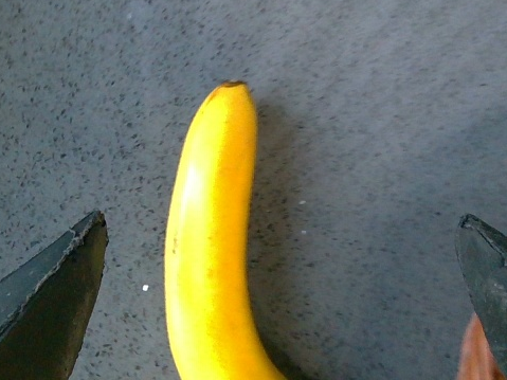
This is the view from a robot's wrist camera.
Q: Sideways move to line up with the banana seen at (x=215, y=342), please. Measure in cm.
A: That's 2.1cm left.
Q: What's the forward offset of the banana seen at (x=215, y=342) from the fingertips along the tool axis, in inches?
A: Still 1.3in.
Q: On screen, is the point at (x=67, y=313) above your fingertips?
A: No.
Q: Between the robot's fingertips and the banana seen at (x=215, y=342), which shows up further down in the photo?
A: In the photo, the banana seen at (x=215, y=342) appears further down.
